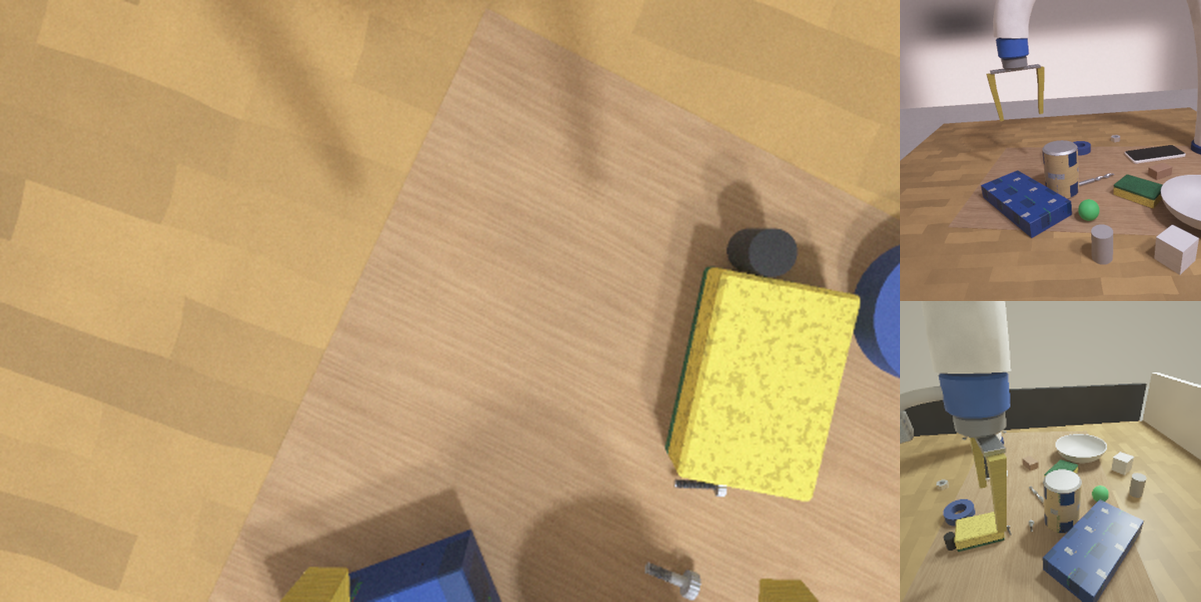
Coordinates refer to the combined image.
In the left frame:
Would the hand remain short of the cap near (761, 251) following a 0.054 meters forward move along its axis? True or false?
true
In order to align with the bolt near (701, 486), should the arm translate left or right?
Right, that's it.
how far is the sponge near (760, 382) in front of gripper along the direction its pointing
That'd be 11.6 centimeters.
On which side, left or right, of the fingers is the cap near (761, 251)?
I'd say right.
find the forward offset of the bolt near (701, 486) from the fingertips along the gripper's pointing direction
13.7 centimeters in the pointing direction.
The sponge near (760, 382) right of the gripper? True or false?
true
